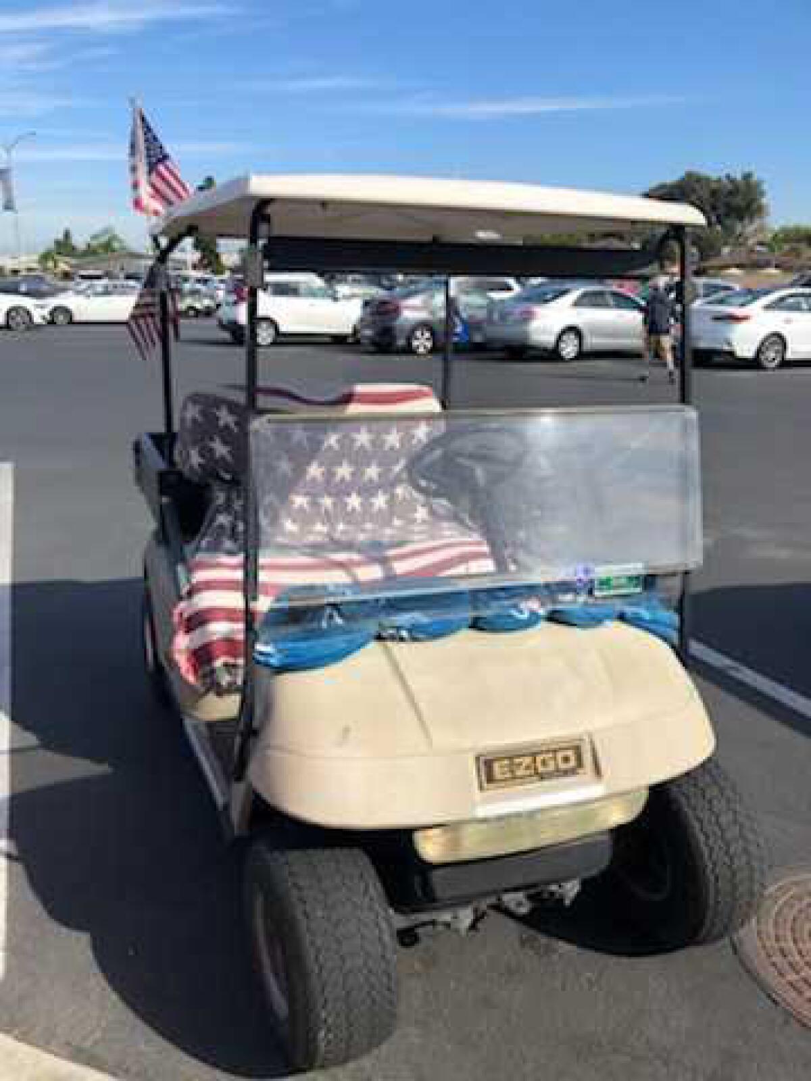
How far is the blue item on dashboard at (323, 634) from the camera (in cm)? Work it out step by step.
Edge pixels: (257, 639), (376, 637)
Actual size ≈ 27.7 cm
Apparent size = √((376 − 257)² + (639 − 637)²) = 119 px
Focal length ≈ 1080 px
Distance = focal length × actual size / apparent size = 1080 × 27.7 / 119 = 251.4 cm
